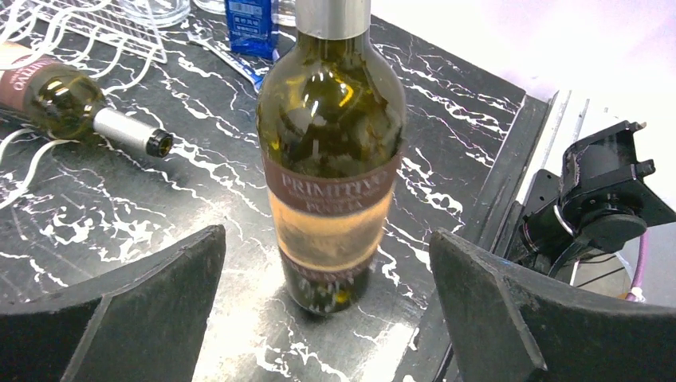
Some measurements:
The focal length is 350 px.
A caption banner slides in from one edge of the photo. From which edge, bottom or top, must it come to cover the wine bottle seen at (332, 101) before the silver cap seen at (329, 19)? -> Bottom.
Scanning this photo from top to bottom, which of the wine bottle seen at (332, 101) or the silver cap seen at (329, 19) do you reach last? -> The wine bottle.
